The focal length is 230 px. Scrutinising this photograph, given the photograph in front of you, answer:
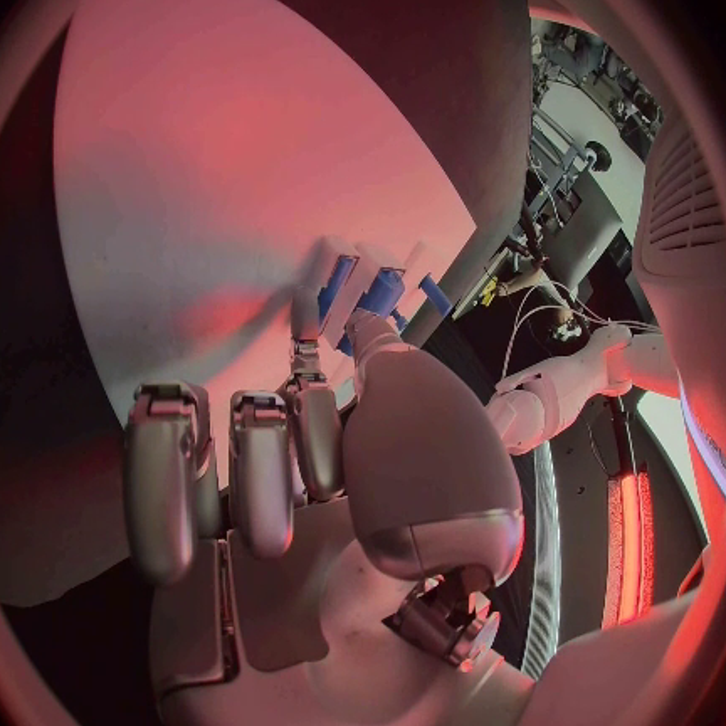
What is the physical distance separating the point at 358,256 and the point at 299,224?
40mm

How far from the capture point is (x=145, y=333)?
65 millimetres

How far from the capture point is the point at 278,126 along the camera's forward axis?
2.26 inches

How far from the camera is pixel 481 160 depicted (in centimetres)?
17.4

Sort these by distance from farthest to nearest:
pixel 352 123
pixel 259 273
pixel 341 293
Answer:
pixel 341 293
pixel 259 273
pixel 352 123

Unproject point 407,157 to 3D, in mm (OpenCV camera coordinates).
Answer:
(28, -96, 111)

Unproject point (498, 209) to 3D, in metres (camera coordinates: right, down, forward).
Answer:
(0.240, -0.213, 0.324)

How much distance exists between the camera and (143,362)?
0.231 ft

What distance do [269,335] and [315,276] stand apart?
1.66 inches

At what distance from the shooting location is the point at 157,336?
0.071 metres

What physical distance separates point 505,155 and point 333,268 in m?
0.260

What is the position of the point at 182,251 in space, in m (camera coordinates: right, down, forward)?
(-0.064, -0.033, 0.060)

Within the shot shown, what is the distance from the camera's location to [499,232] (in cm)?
46.5

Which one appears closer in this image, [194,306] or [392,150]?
[194,306]

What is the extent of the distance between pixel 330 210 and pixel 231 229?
0.165ft

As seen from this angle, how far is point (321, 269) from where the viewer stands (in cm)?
12.0

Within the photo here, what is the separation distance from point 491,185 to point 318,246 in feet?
0.860

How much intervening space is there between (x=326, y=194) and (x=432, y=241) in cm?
15.6

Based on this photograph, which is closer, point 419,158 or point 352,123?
point 352,123

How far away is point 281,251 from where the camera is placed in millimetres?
98

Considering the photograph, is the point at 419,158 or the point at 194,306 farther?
the point at 419,158

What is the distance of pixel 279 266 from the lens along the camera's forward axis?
0.103 m

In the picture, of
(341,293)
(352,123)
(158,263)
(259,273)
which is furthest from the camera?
(341,293)
